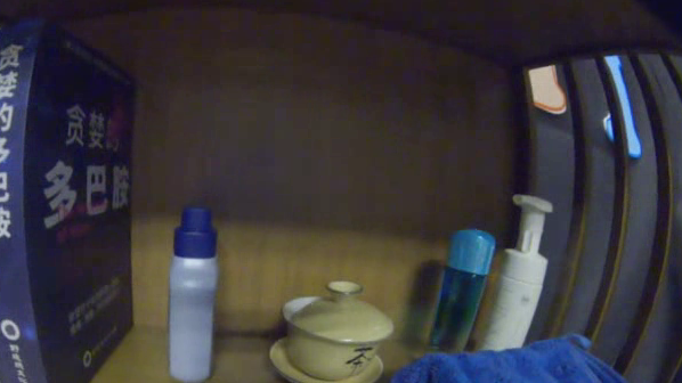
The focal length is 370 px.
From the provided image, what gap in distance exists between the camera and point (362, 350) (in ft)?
0.75

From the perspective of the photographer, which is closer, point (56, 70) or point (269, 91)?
point (56, 70)

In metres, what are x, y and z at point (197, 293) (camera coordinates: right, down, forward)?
(-0.090, 0.073, 0.216)

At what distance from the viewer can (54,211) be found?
16.4cm

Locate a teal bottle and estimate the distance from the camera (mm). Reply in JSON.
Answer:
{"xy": [462, 287], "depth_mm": 284}

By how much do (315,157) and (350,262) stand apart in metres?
0.12

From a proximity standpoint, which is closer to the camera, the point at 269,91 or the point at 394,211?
the point at 269,91

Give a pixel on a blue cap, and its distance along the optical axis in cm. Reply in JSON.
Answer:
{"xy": [195, 235], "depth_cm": 22.6}

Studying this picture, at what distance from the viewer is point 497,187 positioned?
39.5 cm

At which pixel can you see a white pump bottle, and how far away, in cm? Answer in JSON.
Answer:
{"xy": [518, 282], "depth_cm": 29.9}

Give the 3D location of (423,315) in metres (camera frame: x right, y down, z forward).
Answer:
(0.094, 0.142, 0.374)

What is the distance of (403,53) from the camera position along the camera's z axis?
369mm

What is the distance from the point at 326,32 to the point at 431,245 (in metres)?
0.26

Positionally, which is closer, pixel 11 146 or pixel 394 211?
pixel 11 146

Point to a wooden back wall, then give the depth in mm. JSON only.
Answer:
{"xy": [313, 128], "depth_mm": 342}

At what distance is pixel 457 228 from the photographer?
1.253 feet

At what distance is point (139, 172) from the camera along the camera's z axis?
0.30 m

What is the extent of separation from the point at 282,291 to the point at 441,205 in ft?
0.62

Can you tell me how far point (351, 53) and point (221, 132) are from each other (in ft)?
0.52

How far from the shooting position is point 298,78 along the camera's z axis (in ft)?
1.12

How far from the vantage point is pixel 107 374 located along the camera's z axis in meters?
0.20
